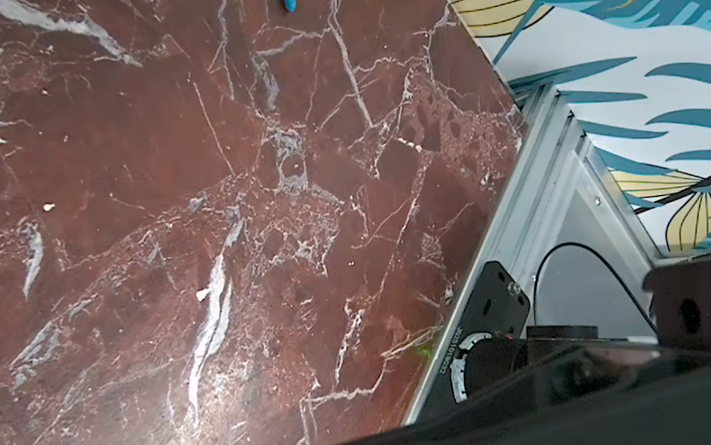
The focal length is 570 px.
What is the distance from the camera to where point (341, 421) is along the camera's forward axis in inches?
16.54

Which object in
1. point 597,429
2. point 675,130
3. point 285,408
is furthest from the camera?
point 675,130

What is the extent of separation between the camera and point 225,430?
14.18 inches

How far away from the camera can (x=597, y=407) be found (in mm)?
90

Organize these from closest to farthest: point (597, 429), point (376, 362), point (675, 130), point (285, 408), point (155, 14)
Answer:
point (597, 429) → point (155, 14) → point (285, 408) → point (376, 362) → point (675, 130)

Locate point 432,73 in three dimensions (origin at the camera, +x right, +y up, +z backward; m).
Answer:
(0.069, 0.124, -0.528)

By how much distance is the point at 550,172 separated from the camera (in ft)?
2.064

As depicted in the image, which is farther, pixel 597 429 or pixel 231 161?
pixel 231 161

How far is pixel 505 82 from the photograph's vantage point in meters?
0.679

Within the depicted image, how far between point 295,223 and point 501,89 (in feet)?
0.949

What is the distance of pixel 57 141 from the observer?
1.044 feet

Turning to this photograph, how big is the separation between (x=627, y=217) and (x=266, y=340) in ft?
1.750

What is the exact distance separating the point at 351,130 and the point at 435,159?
98 millimetres

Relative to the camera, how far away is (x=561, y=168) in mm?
642

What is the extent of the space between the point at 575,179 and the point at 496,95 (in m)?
0.147

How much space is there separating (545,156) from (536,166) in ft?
0.072

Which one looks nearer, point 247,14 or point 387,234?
point 247,14

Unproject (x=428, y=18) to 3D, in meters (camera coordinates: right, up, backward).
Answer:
(0.066, 0.172, -0.534)

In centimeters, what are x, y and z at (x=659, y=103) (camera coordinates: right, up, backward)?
(31.2, 11.2, -60.8)

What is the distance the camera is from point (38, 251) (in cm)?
30.5

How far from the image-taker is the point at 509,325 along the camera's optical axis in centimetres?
54.5

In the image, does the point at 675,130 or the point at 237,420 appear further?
the point at 675,130

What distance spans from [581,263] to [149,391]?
19.47 inches
